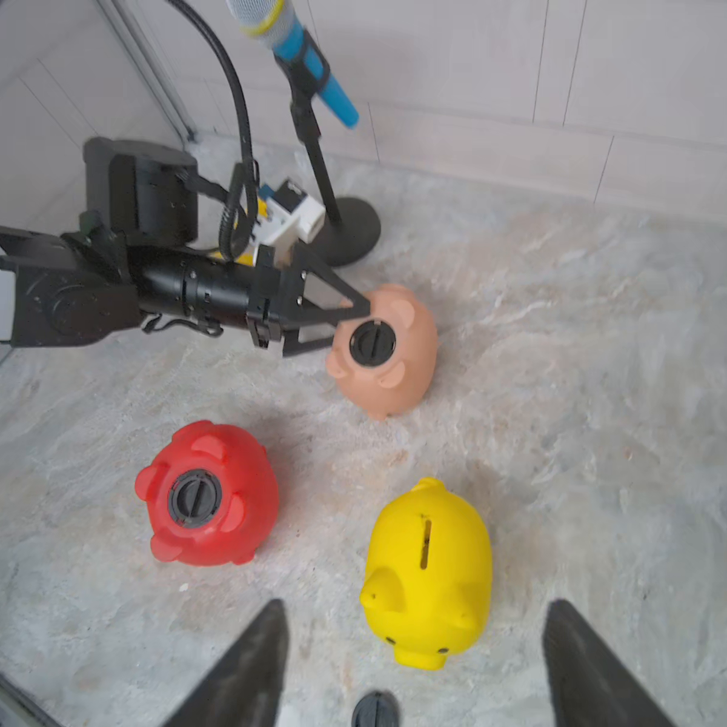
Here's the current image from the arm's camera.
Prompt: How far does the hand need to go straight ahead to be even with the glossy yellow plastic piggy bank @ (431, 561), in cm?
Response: 14.0 centimeters

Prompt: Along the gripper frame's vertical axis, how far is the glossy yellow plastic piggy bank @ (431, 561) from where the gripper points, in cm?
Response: down: 14.1 centimeters

